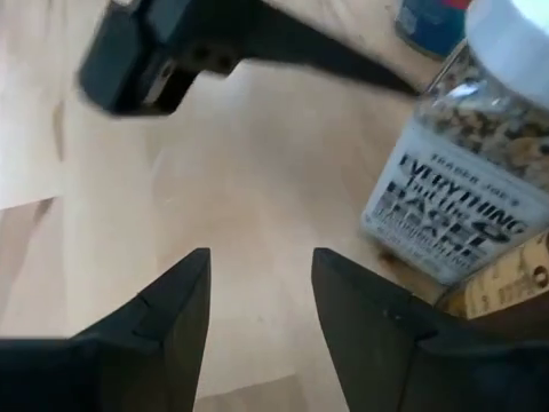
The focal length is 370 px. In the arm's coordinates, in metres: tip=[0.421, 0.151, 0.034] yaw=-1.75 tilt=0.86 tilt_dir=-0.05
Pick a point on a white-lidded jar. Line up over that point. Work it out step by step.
White-lidded jar: at (483, 150)
Where the gripper would land: (272, 302)
Gap right in the picture ≈ 0.055 m
Gap up in the picture ≈ 0.019 m
Picture right, in the arm's axes = (cos(yaw), sin(yaw)) = (cos(-1.75), sin(-1.75)) = (-0.178, -0.984)
Picture up, in the arm's axes = (-sin(yaw), cos(yaw)) = (0.984, -0.178)
Move = gap right · picture right + gap up · picture up = 0.055 · (-0.178, -0.984) + 0.019 · (0.984, -0.178) = (0.009, -0.058) m
Target = tip + move = (0.421, 0.151) + (0.009, -0.058) = (0.430, 0.093) m
Distance to move = √(0.009² + (-0.058)²) = 0.059 m
Lined up to begin with (within 0.02 m)? 0.059 ≥ 0.02, so no
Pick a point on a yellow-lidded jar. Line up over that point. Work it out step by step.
Yellow-lidded jar: at (540, 269)
Where the gripper would land: (272, 302)
Gap right in the picture ≈ 0.069 m
Gap up in the picture ≈ -0.006 m (as if seen from straight overhead; perspective puts the point's pixel above the landing spot)
Picture right, in the arm's axes = (cos(yaw), sin(yaw)) = (cos(-1.75), sin(-1.75)) = (-0.178, -0.984)
Picture up, in the arm's axes = (-sin(yaw), cos(yaw)) = (0.984, -0.178)
Move = gap right · picture right + gap up · picture up = 0.069 · (-0.178, -0.984) + (-0.006) · (0.984, -0.178) = (-0.018, -0.067) m
Target = tip + move = (0.421, 0.151) + (-0.018, -0.067) = (0.403, 0.084) m
Distance to move = √((-0.018)² + (-0.067)²) = 0.069 m
Lined up to begin with (within 0.02 m)? 0.069 ≥ 0.02, so no
